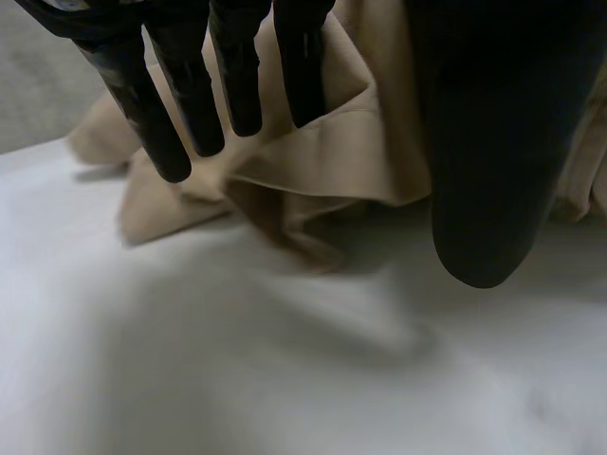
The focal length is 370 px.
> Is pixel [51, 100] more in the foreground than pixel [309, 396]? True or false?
False
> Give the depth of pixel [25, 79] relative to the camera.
I'd say 52.1 cm.
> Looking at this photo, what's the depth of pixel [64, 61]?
The depth is 54.7 cm.
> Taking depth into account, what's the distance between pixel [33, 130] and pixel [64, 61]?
Looks like 11.2 cm.
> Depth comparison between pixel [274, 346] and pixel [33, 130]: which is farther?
The more distant is pixel [33, 130].
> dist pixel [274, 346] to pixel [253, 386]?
Around 2.8 cm, point to point.
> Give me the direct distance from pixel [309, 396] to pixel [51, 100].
My estimate is 58.5 cm.
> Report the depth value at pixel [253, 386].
Looks like 21.6 cm.
